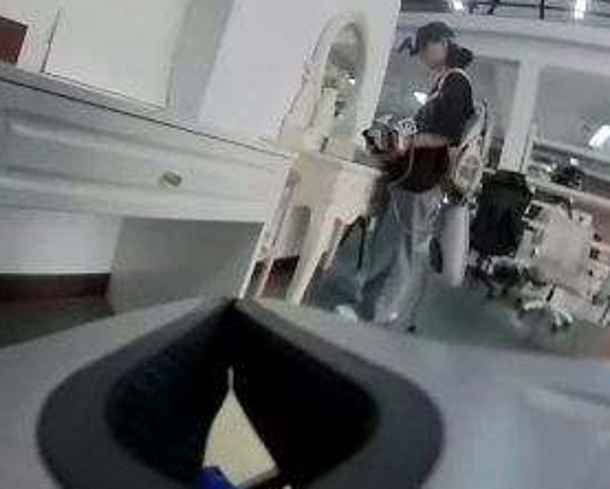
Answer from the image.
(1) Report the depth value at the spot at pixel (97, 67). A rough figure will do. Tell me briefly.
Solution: Roughly 28 inches from the viewpoint.
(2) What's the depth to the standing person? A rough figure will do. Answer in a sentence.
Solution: I'd say 59 inches.
